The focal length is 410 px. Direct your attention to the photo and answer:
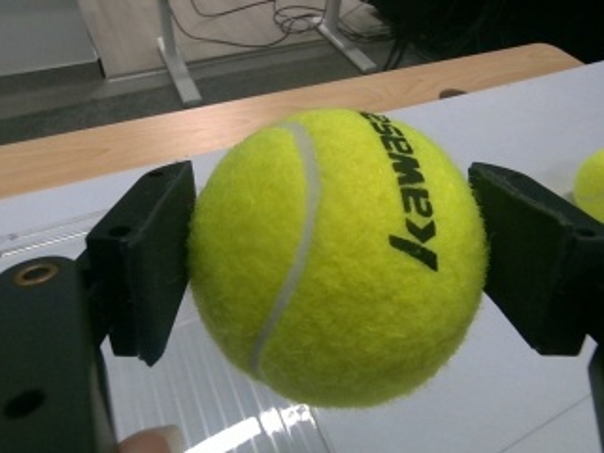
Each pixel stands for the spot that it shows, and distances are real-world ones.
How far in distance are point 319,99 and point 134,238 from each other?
43.9 cm

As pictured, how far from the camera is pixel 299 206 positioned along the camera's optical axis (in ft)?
0.203

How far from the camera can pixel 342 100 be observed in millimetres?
481

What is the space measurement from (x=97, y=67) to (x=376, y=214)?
189.2cm

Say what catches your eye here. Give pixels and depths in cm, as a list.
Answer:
- tennis ball (338, 255): 5.9 cm

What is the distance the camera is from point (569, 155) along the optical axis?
409 mm

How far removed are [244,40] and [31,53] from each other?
867 mm

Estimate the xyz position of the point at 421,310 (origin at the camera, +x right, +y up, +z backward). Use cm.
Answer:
(1.8, -1.3, -6.2)

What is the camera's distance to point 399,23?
1.982m

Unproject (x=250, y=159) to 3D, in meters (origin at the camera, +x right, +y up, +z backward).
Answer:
(-0.009, 0.012, -0.071)

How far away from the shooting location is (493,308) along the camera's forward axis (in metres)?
0.284

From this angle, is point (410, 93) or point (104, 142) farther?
point (410, 93)

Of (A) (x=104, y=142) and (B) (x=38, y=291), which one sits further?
(A) (x=104, y=142)

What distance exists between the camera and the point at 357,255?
59 mm

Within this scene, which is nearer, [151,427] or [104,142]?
[151,427]

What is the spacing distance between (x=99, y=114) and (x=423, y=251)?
1.664 m

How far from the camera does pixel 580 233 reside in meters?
0.073

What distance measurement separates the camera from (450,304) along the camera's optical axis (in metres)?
0.065
